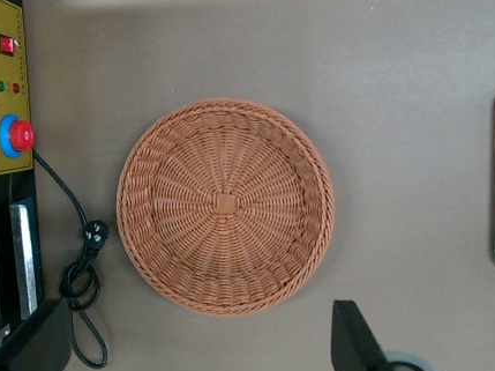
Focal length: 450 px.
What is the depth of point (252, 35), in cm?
62.9
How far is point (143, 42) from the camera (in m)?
0.640
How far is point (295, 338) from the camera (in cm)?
66.3
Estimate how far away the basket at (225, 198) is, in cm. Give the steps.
True size ≈ 29.0 cm
Edge pixels: (117, 207), (334, 207)
Apparent size = 334 - 117 = 217 px
Distance = focal length × true size / apparent size = 450 × 29.0 / 217 = 60.1 cm
